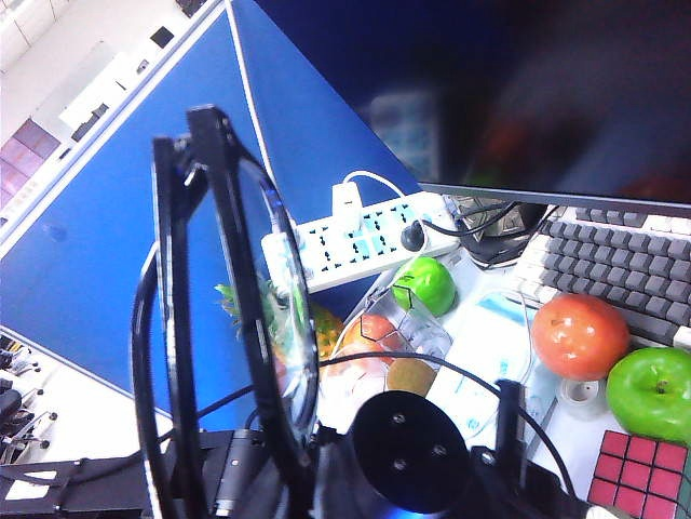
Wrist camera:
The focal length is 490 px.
Depth of the surface at x=23, y=372 from the viewer?
a: 364.1 centimeters b: 234.6 centimeters c: 877.3 centimeters d: 565.2 centimeters
Answer: d
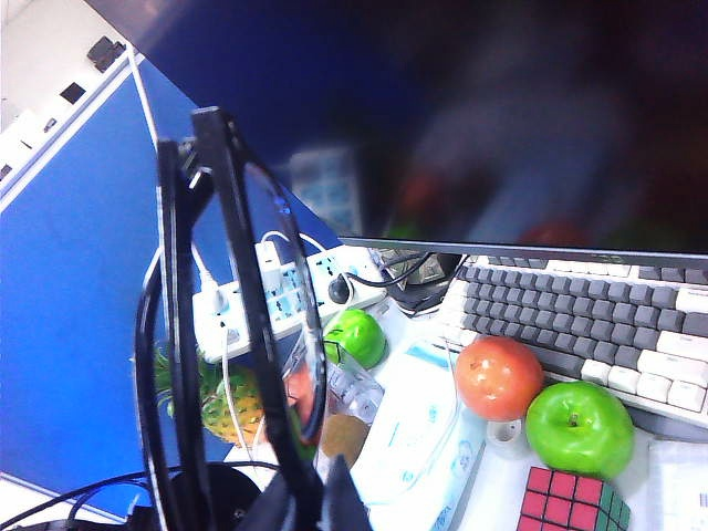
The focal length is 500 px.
Depth of the surface at x=631, y=445 from the viewer?
a: 60.1 centimeters b: 38.5 centimeters c: 146.5 centimeters d: 93.8 centimeters
Answer: b
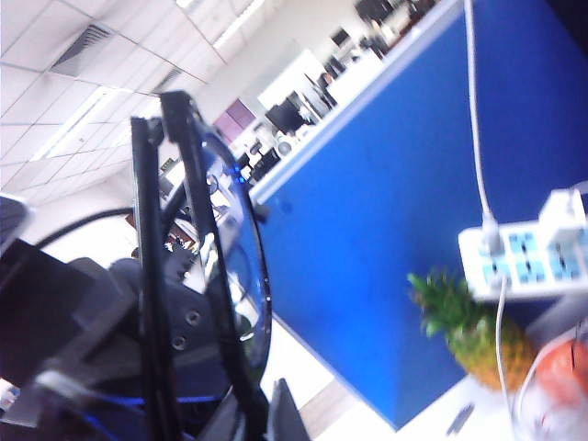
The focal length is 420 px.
Depth of the surface at x=25, y=16 from the viewer?
a: 284.0 centimeters b: 185.3 centimeters
Answer: a
